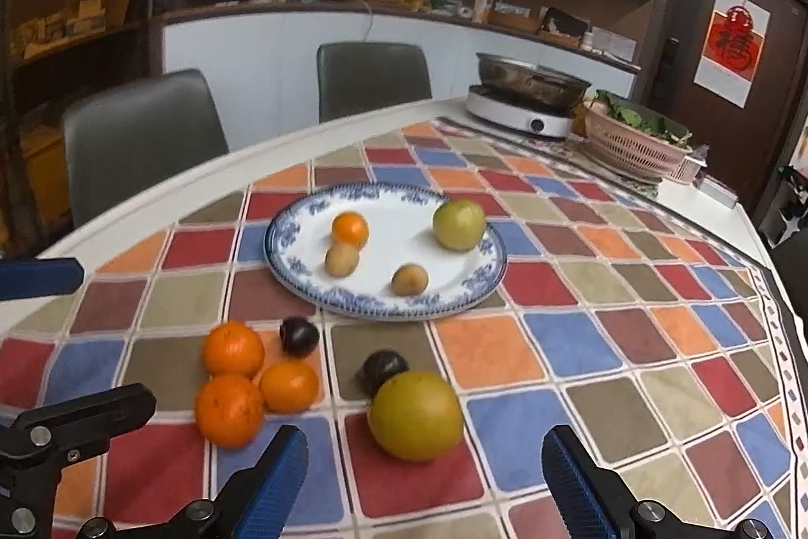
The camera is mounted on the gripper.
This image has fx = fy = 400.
The orange near [227, 406], compared to the large yellow-green fruit near [413, 412], appears on the left side in the image.
Sliding the orange near [227, 406] over to the plate near [399, 211] would move it in the image in this vertical direction: up.
The orange near [227, 406] is placed, relative to the plate near [399, 211], to the left in this shot.
Along the image's vertical axis, the plate near [399, 211] is displaced from the large yellow-green fruit near [413, 412] in this direction: up.
